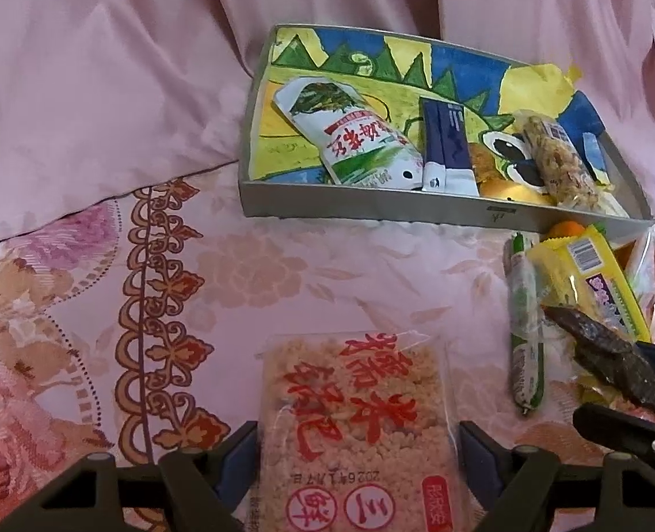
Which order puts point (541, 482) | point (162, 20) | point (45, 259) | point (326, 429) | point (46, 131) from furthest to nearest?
point (162, 20) → point (46, 131) → point (45, 259) → point (326, 429) → point (541, 482)

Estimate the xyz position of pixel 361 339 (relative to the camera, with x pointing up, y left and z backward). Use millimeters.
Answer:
(-28, -13, -162)

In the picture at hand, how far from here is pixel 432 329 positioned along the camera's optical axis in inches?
8.75

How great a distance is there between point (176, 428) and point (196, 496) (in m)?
0.105

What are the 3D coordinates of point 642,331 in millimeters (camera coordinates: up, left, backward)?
(-32, -180, -195)

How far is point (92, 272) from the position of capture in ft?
0.757

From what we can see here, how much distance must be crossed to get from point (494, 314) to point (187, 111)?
32.7cm

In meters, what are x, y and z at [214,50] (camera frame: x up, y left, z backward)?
(0.226, 0.119, -0.393)

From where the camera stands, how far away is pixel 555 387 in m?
0.200

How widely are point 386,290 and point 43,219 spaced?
0.796 feet

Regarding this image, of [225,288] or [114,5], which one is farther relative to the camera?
[114,5]

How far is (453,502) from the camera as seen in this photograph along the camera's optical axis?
0.360 feet

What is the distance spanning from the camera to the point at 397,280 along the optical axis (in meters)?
0.249

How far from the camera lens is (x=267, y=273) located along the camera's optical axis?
0.811 feet

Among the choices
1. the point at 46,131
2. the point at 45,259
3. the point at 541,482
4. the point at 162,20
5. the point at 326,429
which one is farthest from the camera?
the point at 162,20

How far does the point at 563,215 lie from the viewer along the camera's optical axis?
0.283m

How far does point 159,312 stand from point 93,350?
42 mm

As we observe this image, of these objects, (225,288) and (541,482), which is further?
(225,288)

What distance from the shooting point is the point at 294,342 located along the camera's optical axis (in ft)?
0.530

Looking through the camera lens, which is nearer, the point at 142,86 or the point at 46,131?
the point at 46,131

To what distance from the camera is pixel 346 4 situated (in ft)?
1.343

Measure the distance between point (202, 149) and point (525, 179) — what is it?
0.282 m

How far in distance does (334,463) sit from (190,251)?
175mm
